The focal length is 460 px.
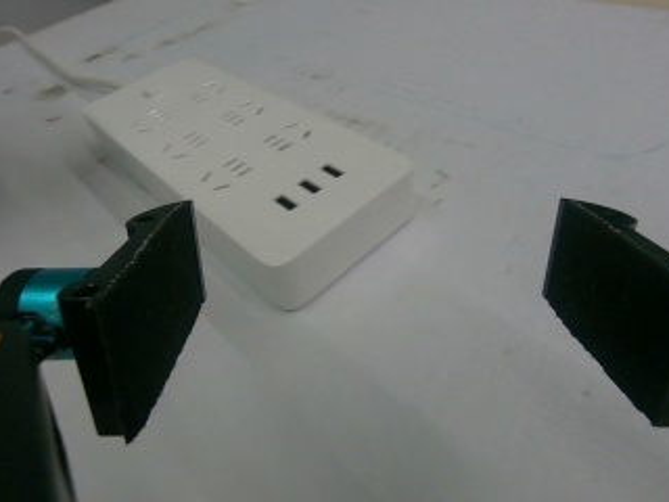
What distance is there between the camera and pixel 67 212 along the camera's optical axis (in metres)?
0.269

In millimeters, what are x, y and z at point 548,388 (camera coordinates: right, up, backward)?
(75, -48, -159)

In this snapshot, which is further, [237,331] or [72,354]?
[237,331]

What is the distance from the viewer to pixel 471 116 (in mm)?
280

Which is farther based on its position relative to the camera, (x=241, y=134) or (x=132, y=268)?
(x=241, y=134)

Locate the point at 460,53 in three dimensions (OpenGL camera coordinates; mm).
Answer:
(95, 148, -339)

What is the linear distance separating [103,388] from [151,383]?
12 millimetres

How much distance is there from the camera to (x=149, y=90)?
0.297 meters

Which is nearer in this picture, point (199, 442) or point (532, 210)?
point (199, 442)

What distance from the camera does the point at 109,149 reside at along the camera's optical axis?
0.950 feet

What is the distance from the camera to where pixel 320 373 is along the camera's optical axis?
0.175m

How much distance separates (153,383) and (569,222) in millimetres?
91

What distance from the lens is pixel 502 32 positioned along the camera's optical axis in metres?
0.352

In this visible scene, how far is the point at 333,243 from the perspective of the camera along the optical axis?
0.620 ft

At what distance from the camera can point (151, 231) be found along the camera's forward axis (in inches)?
3.45

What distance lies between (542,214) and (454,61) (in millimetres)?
167

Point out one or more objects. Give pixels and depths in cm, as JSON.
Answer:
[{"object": "strip", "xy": [251, 178], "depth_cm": 21.5}, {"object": "bare mat", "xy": [440, 346], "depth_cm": 17.5}]

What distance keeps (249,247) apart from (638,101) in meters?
0.246
